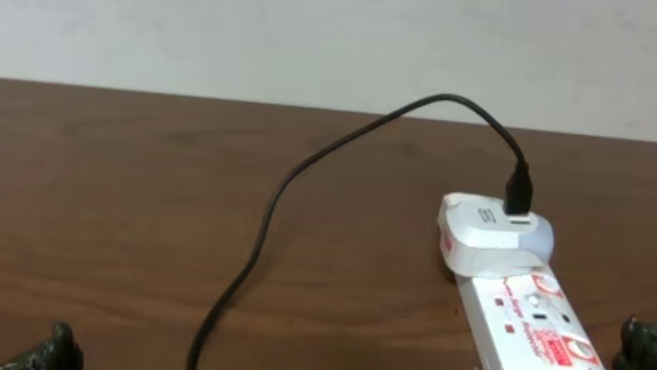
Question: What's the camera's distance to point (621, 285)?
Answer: The depth is 392 millimeters.

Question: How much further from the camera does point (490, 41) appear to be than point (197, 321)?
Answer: Point (490, 41) is farther by 257 millimeters.

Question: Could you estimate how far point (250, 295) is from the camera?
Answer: Point (250, 295) sits about 351 millimeters away.

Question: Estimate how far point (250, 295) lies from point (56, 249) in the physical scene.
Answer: About 143 millimeters, straight-line.

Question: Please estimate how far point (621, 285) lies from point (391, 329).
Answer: About 190 millimeters apart.

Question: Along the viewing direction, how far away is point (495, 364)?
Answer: It's roughly 295 millimeters from the lens.

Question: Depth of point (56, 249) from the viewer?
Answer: It's 375 millimeters away.

